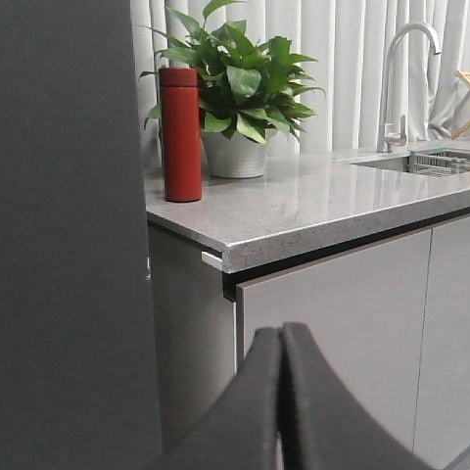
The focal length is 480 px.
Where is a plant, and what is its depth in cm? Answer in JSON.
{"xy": [250, 85], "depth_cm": 105.5}
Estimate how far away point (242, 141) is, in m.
1.179
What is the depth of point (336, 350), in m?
0.878
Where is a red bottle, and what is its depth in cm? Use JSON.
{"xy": [177, 82], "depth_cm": 86.9}
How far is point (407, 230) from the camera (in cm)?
97.5
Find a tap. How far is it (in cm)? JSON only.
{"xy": [391, 139], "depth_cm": 171.9}
